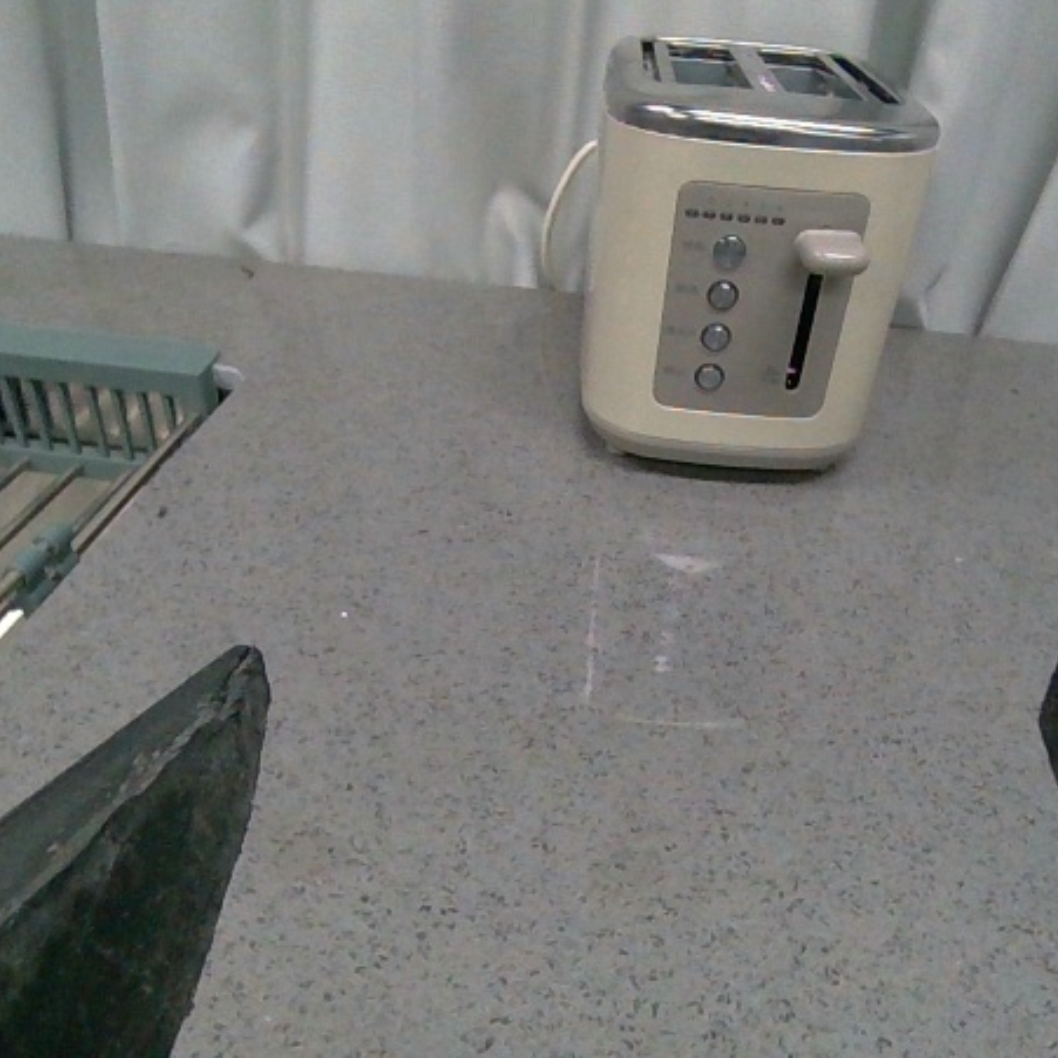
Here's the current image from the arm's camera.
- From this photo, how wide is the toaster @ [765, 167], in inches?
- Approx. 5.7 inches.
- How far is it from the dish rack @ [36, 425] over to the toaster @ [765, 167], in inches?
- Approx. 19.7 inches.
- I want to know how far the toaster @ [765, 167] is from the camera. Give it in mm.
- Approx. 401 millimeters.
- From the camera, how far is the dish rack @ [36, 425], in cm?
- Approx. 62.2 centimeters.
